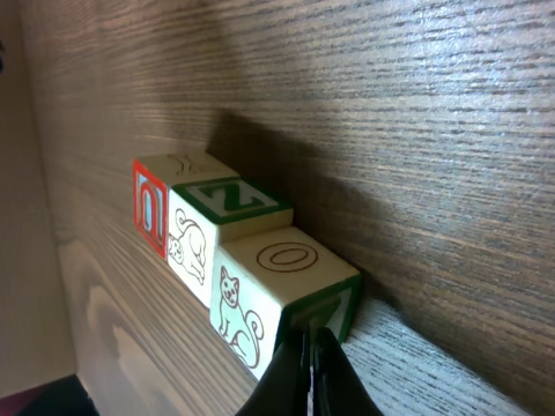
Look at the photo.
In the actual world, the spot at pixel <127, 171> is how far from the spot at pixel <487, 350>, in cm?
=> 22.0 centimetres
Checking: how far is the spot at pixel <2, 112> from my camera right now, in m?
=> 0.429 metres
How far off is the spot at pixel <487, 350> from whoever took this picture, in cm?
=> 8.1 centimetres
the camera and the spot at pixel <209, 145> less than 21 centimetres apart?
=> yes
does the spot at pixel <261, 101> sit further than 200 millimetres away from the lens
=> no
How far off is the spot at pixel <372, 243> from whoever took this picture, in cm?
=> 10.1 centimetres
